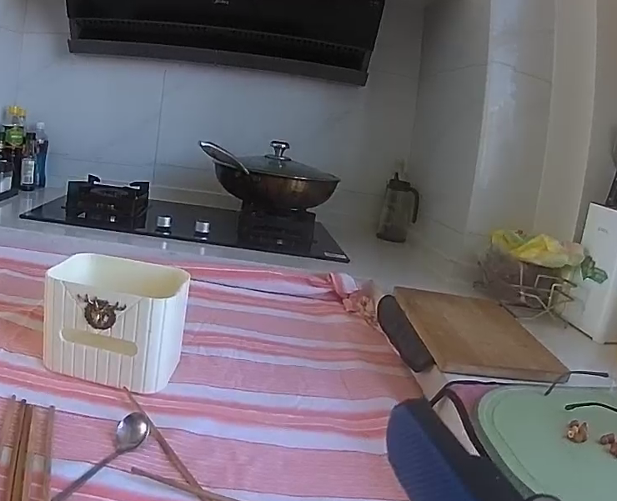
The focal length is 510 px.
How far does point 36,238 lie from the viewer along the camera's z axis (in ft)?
3.015

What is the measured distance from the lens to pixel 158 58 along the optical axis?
141.5cm

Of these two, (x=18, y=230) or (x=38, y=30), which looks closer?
(x=18, y=230)

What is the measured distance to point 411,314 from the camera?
80.9cm

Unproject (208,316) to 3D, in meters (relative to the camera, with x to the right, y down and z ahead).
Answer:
(-0.162, 0.109, 0.825)

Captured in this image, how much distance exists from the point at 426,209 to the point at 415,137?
0.269m

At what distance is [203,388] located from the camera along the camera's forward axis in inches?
23.64

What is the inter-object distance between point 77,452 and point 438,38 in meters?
1.357

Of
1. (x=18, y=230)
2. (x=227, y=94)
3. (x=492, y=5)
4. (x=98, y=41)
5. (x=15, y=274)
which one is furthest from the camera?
(x=227, y=94)

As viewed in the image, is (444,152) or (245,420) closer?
(245,420)

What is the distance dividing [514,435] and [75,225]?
3.092 feet

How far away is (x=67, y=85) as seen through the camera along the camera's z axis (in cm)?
138.8

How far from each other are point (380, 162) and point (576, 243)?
0.756 meters

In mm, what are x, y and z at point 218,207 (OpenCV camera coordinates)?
(-271, -132, 1536)

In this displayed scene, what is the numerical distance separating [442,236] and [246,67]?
0.749 meters

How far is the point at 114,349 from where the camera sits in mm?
545

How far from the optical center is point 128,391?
21.68 inches

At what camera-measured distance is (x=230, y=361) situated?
0.684 metres

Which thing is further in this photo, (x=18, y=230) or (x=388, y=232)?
(x=388, y=232)

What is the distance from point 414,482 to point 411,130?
154.0cm

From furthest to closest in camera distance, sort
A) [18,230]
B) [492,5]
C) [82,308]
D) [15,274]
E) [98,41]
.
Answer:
1. [98,41]
2. [492,5]
3. [18,230]
4. [15,274]
5. [82,308]

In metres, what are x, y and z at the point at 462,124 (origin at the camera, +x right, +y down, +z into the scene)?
(0.390, -0.300, 1.198)

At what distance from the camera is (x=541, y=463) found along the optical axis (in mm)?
435
